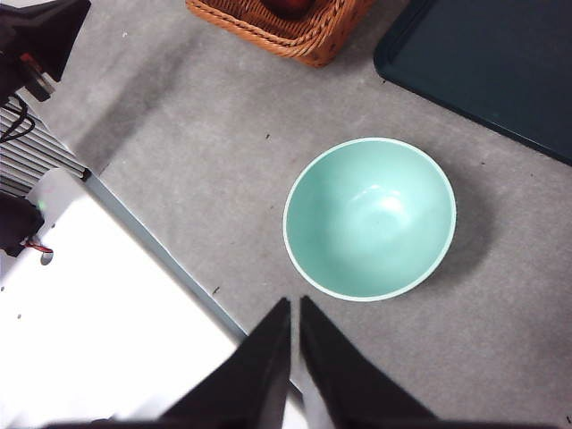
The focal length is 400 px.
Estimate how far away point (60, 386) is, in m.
0.399
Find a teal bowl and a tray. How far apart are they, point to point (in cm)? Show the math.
Teal bowl: at (368, 218), depth ≈ 33.4 cm
Tray: at (492, 63), depth ≈ 33.5 cm
Offset across the image ≈ 16.4 cm
Depth offset = 33.5 − 33.4 = 0.1 cm
Straight-line distance = √(offset across the image² + depth offset²) = √(16.4² + 0.1²) = 16.4 cm
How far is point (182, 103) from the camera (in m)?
0.463
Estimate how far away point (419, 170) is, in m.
0.294
